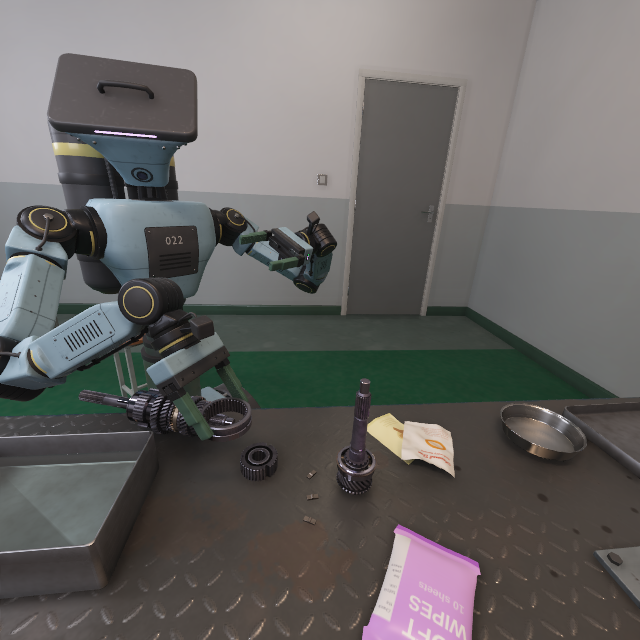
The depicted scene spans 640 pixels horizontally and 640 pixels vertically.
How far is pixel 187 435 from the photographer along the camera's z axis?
603 mm

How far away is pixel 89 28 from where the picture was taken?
2.211 m

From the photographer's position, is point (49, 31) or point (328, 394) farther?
point (49, 31)

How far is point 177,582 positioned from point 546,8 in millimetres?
3770

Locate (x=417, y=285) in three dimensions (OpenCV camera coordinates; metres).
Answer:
(0.983, -0.348, 3.184)

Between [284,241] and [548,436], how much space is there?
0.724m

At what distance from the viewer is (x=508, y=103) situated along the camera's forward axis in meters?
2.673

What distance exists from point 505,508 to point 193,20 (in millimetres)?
3236

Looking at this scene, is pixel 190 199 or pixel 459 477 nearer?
pixel 459 477

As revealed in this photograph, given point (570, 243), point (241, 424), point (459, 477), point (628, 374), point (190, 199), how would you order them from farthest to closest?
point (190, 199), point (570, 243), point (628, 374), point (459, 477), point (241, 424)

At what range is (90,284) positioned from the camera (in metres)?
0.902

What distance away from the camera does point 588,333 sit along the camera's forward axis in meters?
2.015

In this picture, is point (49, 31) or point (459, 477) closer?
point (459, 477)

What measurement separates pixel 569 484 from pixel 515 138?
3.014 m

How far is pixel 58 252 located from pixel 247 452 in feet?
1.861

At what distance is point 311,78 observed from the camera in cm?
245.7

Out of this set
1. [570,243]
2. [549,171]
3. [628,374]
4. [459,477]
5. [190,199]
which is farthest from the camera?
[190,199]

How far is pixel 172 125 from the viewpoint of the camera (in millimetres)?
673

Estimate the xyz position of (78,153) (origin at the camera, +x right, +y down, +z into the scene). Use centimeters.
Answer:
(-59.6, -41.1, 77.9)

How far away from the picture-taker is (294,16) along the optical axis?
231.0cm

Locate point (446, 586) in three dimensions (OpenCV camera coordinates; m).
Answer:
(0.154, 0.325, 0.386)

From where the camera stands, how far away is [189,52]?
2318 millimetres

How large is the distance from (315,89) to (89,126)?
237.8 centimetres
